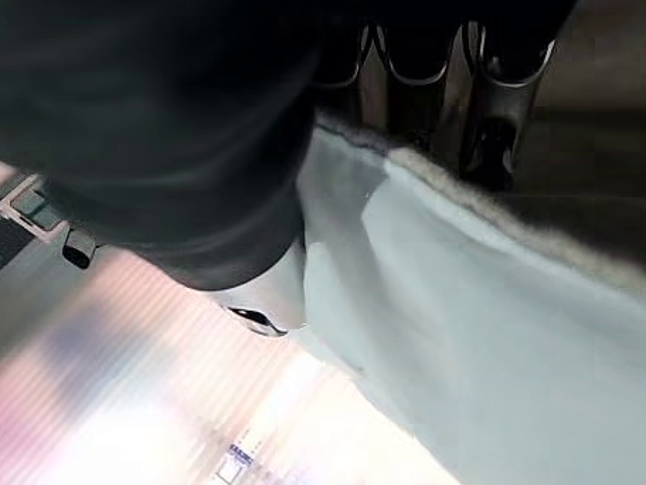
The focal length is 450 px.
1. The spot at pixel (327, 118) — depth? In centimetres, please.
approx. 8.5 cm
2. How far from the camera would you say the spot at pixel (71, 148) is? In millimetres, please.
approx. 68 mm
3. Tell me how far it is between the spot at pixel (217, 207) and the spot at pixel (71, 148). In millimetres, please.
approx. 23 mm
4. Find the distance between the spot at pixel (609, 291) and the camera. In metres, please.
approx. 0.070 m
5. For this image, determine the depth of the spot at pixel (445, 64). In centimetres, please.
approx. 8.7 cm
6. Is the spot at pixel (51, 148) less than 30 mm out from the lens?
no
